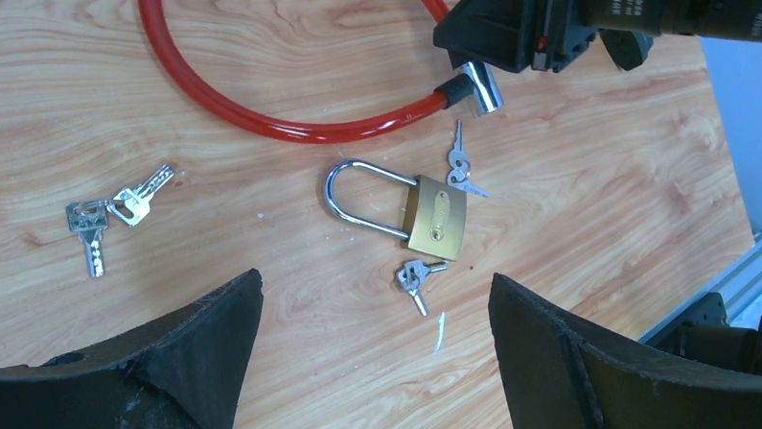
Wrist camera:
Q1. Is the key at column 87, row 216 farther right than the robot hand?
(A) Yes
(B) No
A1. (B) No

Q2. In the picture, would the key be moved right or left to get to the padlock?
(A) left
(B) right
A2. (B) right

Q3. Would the gripper's fingertips be past the key after a 4 cm push forward?
(A) Yes
(B) No
A3. (B) No

